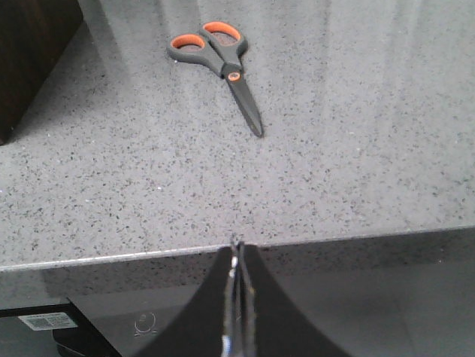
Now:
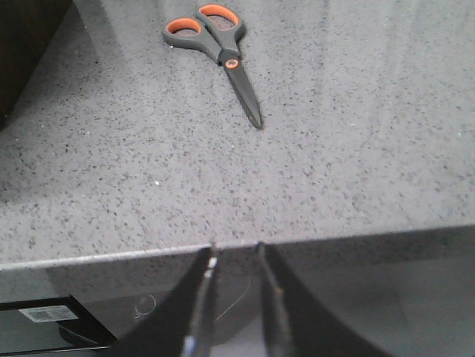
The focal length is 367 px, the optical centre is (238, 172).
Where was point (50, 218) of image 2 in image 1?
[53, 222]
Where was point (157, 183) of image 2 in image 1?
[159, 188]
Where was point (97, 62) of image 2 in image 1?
[103, 75]
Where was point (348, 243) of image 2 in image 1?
[347, 246]
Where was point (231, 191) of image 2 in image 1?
[232, 196]
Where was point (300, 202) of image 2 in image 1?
[299, 206]
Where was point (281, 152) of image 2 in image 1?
[281, 159]
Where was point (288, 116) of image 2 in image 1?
[288, 125]
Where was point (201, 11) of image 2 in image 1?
[204, 28]
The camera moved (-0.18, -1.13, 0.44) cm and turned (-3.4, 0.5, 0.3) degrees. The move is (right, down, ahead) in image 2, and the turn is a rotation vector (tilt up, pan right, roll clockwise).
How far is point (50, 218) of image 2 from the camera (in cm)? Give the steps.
Same point in image 1: (53, 222)
Lens distortion: small
Corrected for the turn = (53, 222) rotated by (3.4, -0.5, -0.3) degrees = (50, 201)
Shift in y = 201 - 218 = -17 px
Pixels from centre = 201 - 172 = 29 px
Depth = (focal length * move down - pixels from centre * move ahead) / shift = (367 * (-1.13) - 29 * 0.44) / (-17) = (-414.71 - 12.76) / (-17) = -427.47 / (-17) = 25.1 cm
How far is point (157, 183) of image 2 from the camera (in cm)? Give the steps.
Same point in image 1: (159, 188)
Lens distortion: small
Corrected for the turn = (159, 188) rotated by (3.4, -0.5, -0.3) degrees = (156, 167)
Shift in y = 167 - 183 = -16 px
Pixels from centre = 167 - 172 = -5 px
Depth = (focal length * move down - pixels from centre * move ahead) / shift = (367 * (-1.13) - (-5) * 0.44) / (-16) = (-414.71 - (-2.2)) / (-16) = -412.51 / (-16) = 25.8 cm
